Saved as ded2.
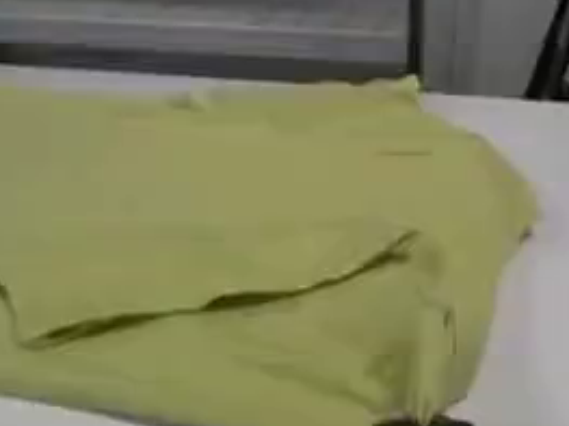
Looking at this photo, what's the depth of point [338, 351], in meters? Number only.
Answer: 0.272
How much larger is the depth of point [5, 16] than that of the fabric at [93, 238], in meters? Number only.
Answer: 0.790
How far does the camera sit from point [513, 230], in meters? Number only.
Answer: 0.344
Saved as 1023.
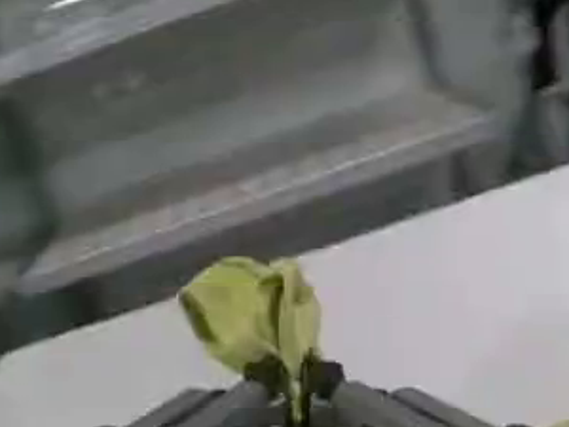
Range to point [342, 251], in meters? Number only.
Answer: 0.634
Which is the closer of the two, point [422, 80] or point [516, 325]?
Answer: point [516, 325]
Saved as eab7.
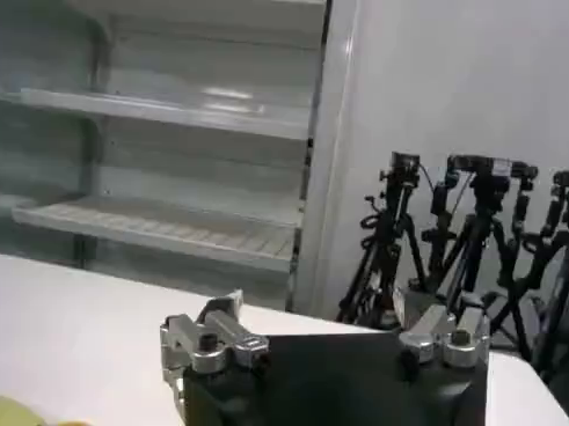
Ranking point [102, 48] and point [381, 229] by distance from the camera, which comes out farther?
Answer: point [102, 48]
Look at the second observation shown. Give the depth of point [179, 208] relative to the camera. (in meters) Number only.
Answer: 1.192
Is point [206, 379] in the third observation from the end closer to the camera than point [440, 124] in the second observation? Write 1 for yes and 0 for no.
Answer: 1
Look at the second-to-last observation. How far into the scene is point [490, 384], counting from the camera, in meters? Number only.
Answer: 0.399
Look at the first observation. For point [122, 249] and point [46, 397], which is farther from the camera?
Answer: point [122, 249]
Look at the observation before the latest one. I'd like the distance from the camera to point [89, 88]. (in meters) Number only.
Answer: 1.355
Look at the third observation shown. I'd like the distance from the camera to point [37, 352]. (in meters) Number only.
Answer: 0.446
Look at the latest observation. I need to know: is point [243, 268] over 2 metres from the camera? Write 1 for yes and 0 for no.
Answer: 0
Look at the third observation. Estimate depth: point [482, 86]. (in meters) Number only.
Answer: 1.380
